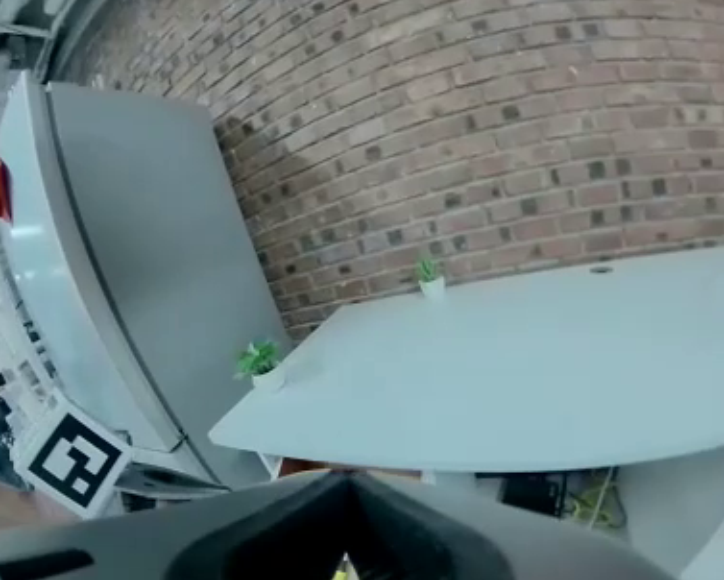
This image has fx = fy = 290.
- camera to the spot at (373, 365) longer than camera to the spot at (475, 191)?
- No.
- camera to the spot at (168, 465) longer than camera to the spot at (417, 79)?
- No.
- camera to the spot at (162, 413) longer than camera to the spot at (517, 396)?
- Yes.
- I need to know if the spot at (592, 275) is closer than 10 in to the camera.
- No.
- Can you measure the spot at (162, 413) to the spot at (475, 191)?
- 34.0 in.
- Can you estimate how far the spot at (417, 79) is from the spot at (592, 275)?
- 24.2 in.
